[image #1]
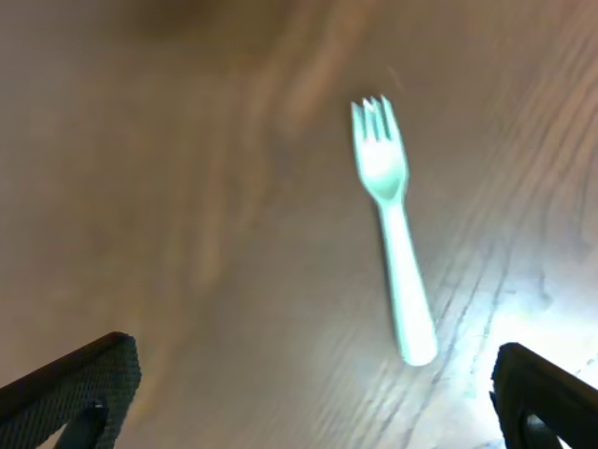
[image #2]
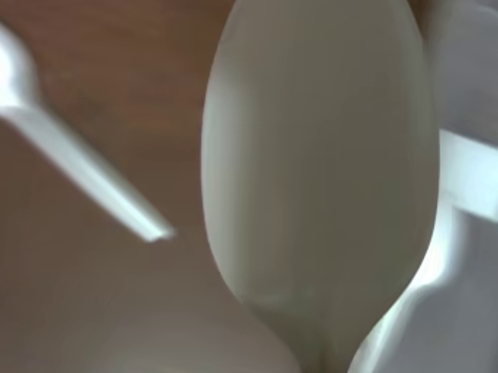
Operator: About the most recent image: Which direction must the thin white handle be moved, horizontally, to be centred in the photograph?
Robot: right
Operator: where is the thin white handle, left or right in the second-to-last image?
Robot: right
